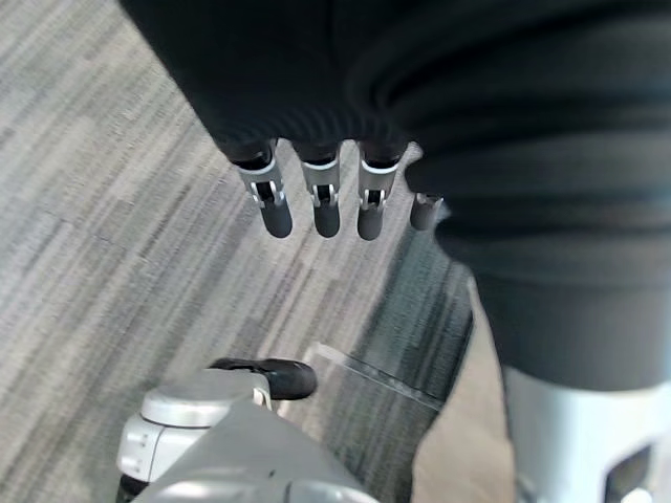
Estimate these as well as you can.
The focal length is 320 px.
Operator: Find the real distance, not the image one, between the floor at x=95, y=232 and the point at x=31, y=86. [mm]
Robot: 275
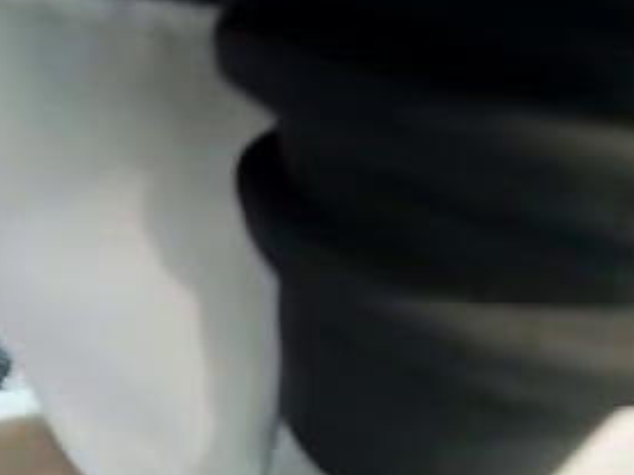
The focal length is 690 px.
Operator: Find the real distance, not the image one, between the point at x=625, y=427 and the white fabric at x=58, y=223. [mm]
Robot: 96
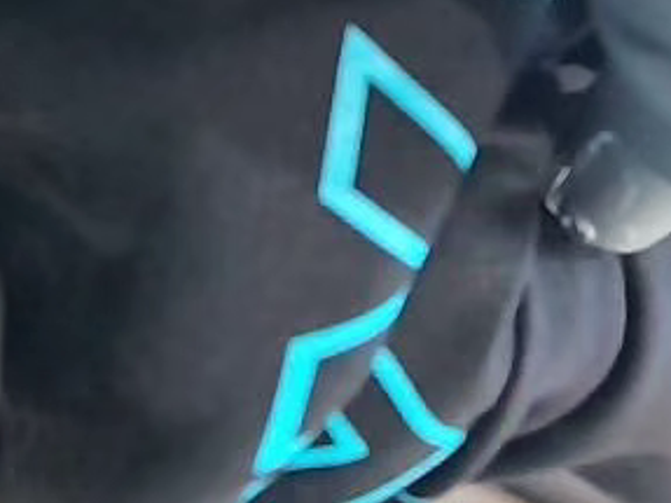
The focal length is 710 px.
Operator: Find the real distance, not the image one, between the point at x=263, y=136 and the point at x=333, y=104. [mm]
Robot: 9
